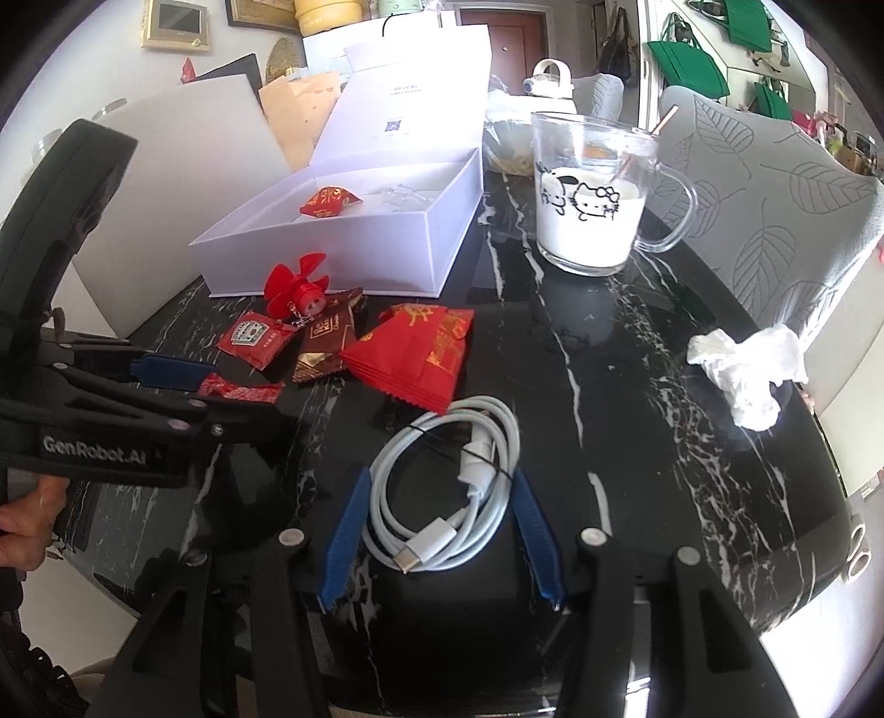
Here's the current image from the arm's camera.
Which way, up or down in the image, would the white box near (x=406, y=120) have to slide to end up at the red candy packet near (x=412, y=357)?
a) up
b) down
b
Quick check: is the red candy packet less than 30 mm wide?
a) No
b) Yes
a
Destination is the white box near (x=406, y=120). Moving the red candy packet there: closer to the camera or farther from the camera?
a) closer
b) farther
b
